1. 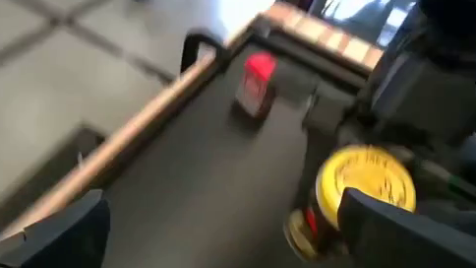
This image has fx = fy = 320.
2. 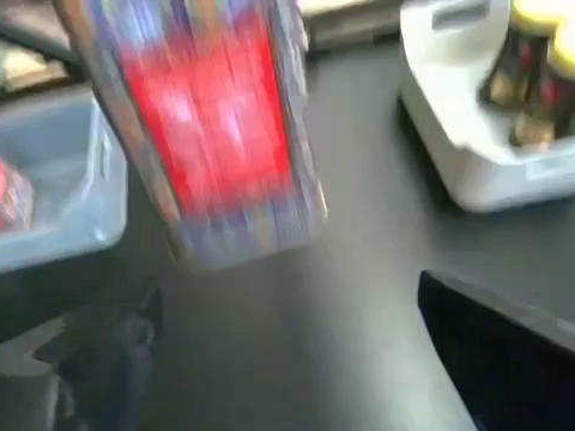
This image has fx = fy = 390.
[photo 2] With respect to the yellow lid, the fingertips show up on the left side of the frame.
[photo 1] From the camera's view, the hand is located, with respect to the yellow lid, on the left.
